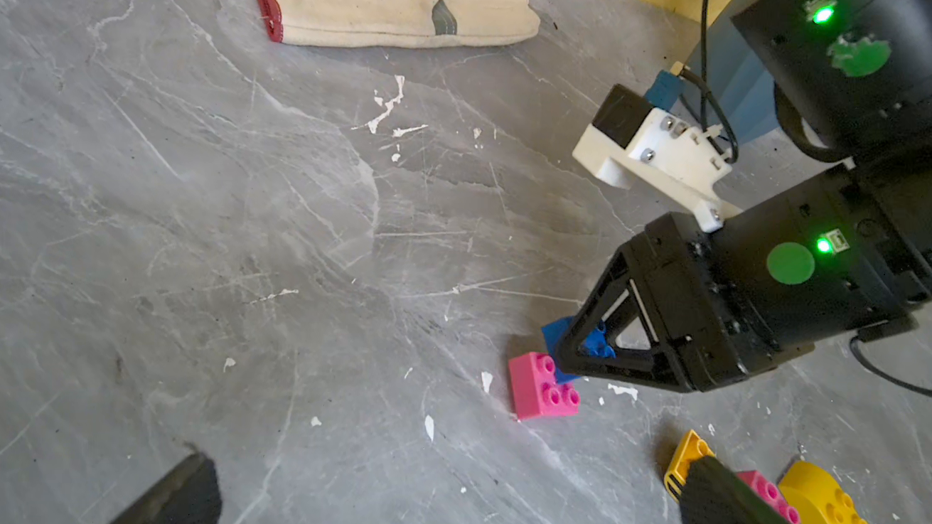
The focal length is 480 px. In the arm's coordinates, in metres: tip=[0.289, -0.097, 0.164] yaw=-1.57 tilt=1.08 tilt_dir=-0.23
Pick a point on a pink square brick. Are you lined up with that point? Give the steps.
Pink square brick: at (545, 398)
Going straight down, the gripper lands at: (309, 512)
Offset right in the image ≈ 0.117 m
Offset up in the image ≈ 0.051 m
Image right, in the arm's axes = (cos(yaw), sin(yaw)) = (cos(-1.57), sin(-1.57)) = (0.001, -1.000)
Image up, in the arm's axes = (-sin(yaw), cos(yaw)) = (1.000, 0.001)
Move = offset right × image right + offset up × image up = 0.117 × (0.001, -1.000) + 0.051 × (1.000, 0.001) = (0.051, -0.117) m
New position = tip + move = (0.289, -0.097) + (0.051, -0.117) = (0.340, -0.214) m
Length of the move = √(0.051² + (-0.117)²) = 0.128 m
Lined up (within 0.02 m)? 0.128 ≥ 0.02, so no
